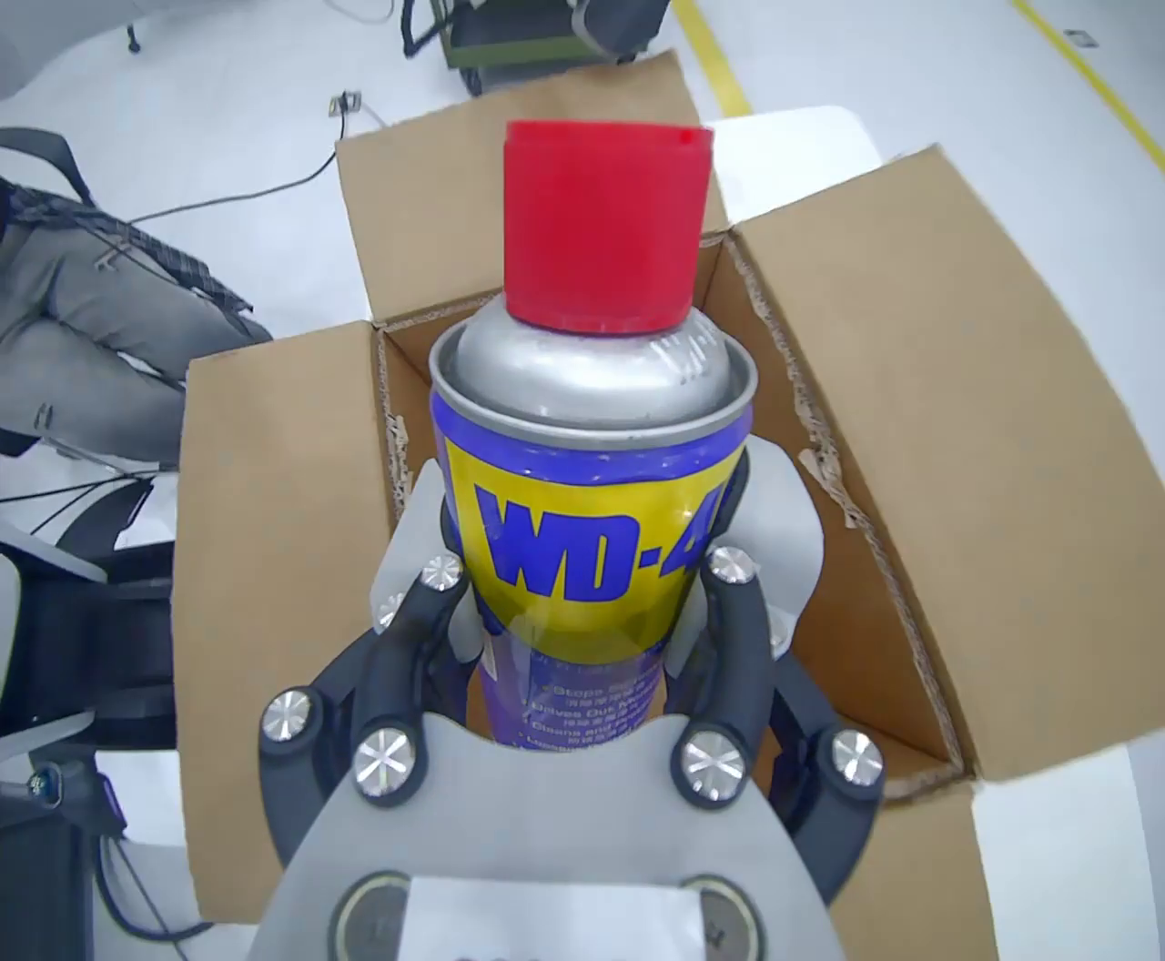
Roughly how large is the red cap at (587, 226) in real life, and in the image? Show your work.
Real span ≈ 3.1 cm
Edges: (505, 224), (701, 231)
Apparent span = √((701 - 505)² + (231 - 224)²) = 196 px
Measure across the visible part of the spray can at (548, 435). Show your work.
Real span ≈ 5.6 cm
Edges: (436, 435), (746, 435)
Apparent span = 746 - 436 = 310 px
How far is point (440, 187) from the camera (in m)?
0.267
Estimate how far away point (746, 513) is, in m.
0.092
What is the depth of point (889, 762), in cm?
18.7
